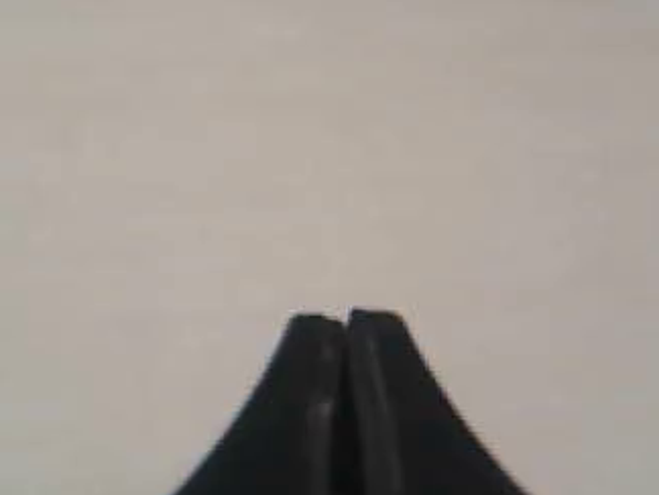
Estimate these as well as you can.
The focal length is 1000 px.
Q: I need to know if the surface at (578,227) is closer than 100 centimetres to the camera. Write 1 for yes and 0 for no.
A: 1
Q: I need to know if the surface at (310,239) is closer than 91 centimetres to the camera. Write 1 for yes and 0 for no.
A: 1
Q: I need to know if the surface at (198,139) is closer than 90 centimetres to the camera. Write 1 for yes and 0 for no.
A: 1
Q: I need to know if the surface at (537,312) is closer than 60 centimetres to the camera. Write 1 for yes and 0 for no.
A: 1
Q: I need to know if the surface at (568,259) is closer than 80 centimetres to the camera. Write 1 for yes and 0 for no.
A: 1
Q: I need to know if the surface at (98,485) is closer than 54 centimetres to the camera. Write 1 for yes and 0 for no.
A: 1
